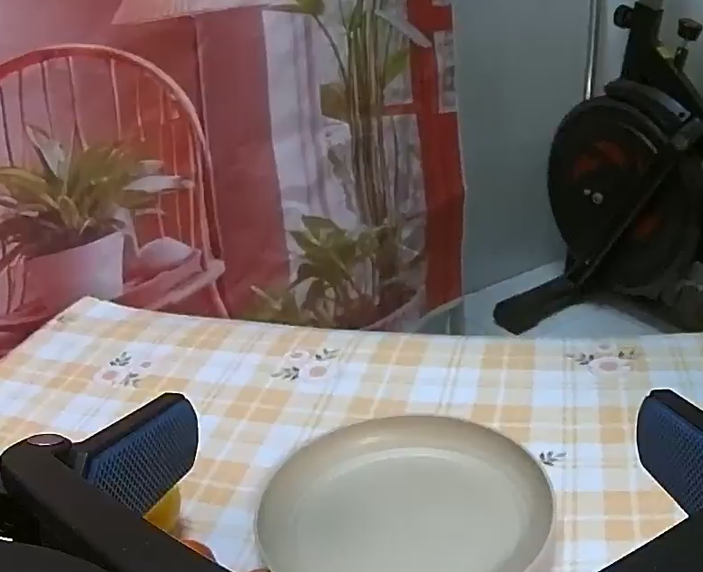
Given the surface at column 24, row 222 and the surface at column 346, row 140, return the one closer to the camera.
the surface at column 24, row 222
Tell me the distance between the camera and the surface at column 522, row 43.
roughly 1.59 m
Please tell me the depth of the surface at column 700, row 253 as seen from the camera.
roughly 1.34 m
how far away is the surface at column 555, row 192 from the camera in this shot
roughly 1.64 m
